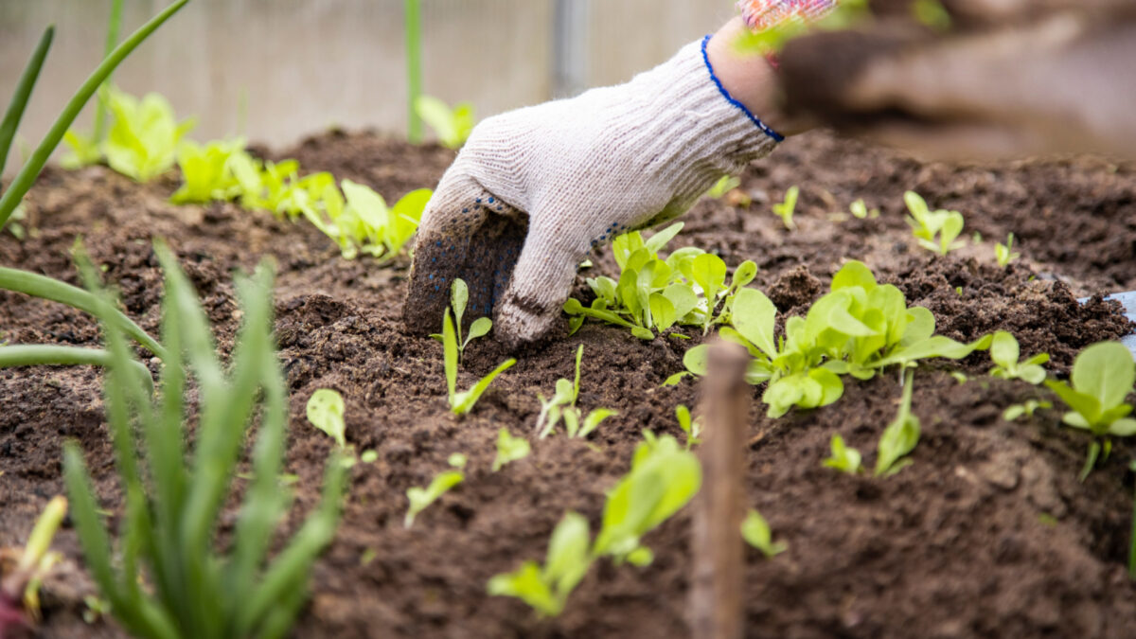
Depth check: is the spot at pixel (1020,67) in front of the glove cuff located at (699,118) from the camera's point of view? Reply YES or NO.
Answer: YES
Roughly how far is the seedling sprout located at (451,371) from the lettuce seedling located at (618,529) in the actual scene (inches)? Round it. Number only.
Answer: 7
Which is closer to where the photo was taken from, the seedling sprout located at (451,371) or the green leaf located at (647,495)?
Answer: green leaf
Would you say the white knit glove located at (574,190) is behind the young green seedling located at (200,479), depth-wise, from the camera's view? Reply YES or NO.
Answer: YES
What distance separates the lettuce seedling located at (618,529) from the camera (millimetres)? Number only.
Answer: 450
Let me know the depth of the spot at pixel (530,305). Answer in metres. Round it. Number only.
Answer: 0.67
